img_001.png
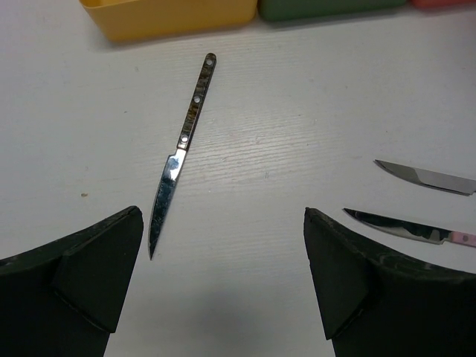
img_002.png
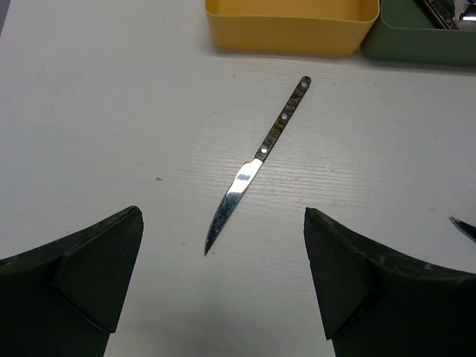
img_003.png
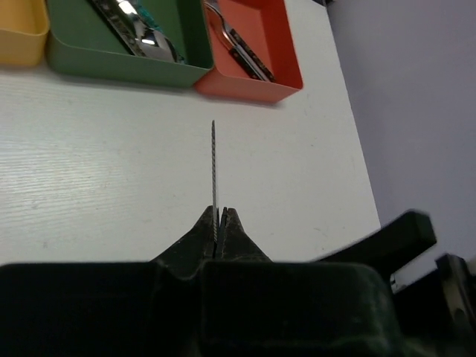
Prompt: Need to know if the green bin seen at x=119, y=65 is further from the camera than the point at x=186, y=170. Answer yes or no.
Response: no

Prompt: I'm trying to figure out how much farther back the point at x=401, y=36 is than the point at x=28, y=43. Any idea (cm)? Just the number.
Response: 39.7

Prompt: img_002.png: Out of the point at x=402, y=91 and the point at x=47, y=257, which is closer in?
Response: point at x=47, y=257

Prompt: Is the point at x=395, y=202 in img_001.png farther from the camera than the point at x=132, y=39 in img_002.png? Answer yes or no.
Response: no

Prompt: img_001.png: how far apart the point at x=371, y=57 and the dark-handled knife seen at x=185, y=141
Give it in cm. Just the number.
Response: 23.7

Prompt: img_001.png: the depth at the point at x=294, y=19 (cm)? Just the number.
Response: 34.0

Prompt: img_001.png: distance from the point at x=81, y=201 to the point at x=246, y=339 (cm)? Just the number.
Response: 22.8

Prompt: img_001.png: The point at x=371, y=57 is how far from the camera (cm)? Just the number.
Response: 33.9

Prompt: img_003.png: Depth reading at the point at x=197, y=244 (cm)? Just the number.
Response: 9.3

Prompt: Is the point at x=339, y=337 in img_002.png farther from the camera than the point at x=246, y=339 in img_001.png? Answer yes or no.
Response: no

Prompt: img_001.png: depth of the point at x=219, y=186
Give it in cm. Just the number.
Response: 31.9

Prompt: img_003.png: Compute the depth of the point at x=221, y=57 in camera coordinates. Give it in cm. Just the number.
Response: 46.6

